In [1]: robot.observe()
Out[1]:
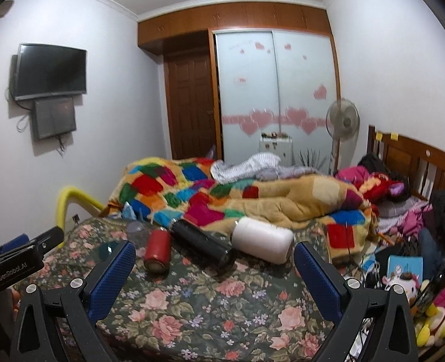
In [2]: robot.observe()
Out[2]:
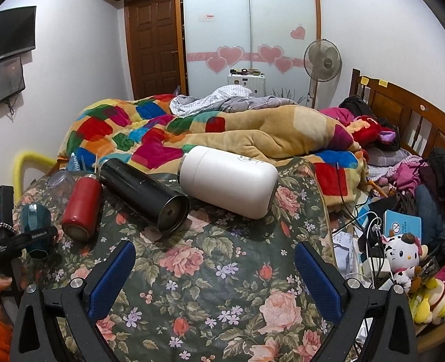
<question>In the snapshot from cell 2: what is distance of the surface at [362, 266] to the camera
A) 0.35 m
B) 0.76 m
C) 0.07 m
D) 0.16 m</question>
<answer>A</answer>
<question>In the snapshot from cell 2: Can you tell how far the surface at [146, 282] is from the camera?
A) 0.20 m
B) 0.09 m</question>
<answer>A</answer>
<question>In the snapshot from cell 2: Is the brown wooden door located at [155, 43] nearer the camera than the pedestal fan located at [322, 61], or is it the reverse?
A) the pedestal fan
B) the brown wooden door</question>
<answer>A</answer>
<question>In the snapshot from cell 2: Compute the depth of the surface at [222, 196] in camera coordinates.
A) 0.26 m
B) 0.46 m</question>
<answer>A</answer>
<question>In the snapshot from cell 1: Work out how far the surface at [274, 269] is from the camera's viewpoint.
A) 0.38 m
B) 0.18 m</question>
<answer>A</answer>
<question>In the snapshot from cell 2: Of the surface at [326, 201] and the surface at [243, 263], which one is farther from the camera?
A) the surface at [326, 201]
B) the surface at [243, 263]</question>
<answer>A</answer>
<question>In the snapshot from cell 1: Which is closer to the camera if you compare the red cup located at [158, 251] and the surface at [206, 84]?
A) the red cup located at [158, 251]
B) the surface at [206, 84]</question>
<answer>A</answer>
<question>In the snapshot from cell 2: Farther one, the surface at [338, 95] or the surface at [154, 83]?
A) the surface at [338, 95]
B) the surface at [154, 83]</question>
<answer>B</answer>
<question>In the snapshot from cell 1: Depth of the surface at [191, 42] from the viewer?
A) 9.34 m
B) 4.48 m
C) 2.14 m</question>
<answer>C</answer>
